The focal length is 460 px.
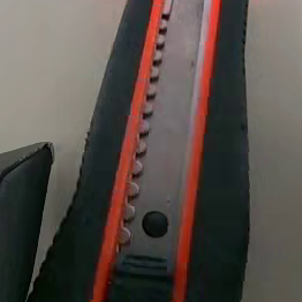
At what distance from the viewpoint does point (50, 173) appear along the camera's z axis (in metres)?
0.108

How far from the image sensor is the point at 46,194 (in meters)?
0.105

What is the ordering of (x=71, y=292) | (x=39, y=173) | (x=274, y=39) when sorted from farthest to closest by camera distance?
(x=274, y=39)
(x=39, y=173)
(x=71, y=292)

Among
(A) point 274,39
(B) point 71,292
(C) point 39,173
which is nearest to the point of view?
(B) point 71,292

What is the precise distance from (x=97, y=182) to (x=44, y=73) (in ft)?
0.154

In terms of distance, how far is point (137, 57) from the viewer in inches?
3.91

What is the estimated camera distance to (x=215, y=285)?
0.243ft

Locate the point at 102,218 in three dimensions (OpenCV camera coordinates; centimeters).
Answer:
(-0.9, 1.2, 8.1)

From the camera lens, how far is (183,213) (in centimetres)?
8.5

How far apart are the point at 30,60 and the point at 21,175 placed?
0.047m

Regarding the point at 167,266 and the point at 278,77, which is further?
the point at 278,77

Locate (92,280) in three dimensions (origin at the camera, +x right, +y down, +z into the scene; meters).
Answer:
(-0.009, 0.021, 0.076)

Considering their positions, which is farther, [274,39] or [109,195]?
[274,39]

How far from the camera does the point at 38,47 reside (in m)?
0.123

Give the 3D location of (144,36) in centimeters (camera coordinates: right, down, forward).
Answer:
(-0.1, -2.6, 10.2)

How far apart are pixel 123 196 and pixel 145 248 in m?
0.010

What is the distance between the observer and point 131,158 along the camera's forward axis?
0.090 metres

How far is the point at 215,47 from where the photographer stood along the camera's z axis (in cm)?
9.8

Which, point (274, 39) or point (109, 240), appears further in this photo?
point (274, 39)

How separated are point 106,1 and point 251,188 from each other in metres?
0.068

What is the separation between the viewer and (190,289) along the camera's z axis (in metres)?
0.074

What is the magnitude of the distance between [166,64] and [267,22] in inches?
1.44
